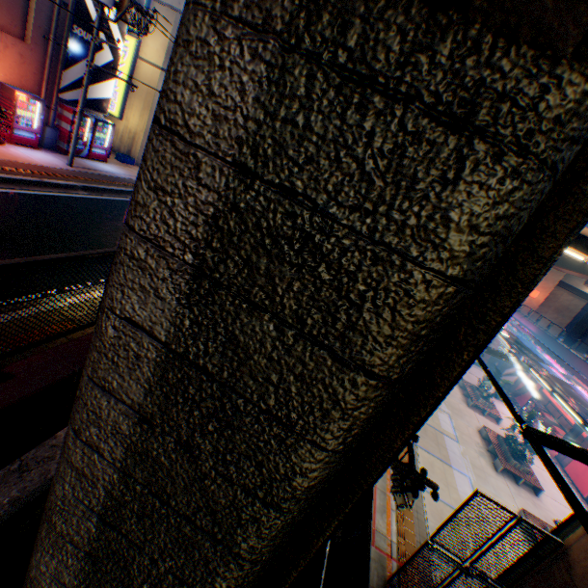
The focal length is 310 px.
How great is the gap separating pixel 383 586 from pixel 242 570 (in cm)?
1234

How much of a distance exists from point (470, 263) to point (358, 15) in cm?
79

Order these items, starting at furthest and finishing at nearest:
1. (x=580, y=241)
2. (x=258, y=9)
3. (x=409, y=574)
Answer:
(x=580, y=241)
(x=409, y=574)
(x=258, y=9)

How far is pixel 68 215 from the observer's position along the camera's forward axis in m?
9.83

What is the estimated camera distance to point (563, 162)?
2.91 ft

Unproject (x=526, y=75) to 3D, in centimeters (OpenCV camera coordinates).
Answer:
(60, -56, 79)

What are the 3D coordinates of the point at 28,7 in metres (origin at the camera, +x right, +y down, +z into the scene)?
(-10.18, -11.00, 11.71)

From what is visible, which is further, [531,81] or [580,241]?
[580,241]

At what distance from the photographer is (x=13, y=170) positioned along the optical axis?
10417mm

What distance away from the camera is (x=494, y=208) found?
0.89 metres

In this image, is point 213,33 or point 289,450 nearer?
point 213,33

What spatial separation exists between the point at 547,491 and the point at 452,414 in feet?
21.1

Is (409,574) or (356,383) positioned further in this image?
(409,574)

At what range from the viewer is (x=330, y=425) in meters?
1.20

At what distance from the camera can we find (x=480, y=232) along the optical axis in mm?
915

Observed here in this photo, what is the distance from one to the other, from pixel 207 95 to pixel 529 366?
63.5 feet

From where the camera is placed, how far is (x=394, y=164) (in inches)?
36.3

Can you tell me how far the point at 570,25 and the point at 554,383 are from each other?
65.4 ft

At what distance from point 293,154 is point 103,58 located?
1953 cm

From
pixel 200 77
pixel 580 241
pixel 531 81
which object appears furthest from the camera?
pixel 580 241

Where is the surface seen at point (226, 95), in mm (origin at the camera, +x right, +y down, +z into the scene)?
(-225, -656, 1014)

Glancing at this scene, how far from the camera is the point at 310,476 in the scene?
129cm

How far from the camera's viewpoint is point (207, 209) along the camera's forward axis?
3.70 ft
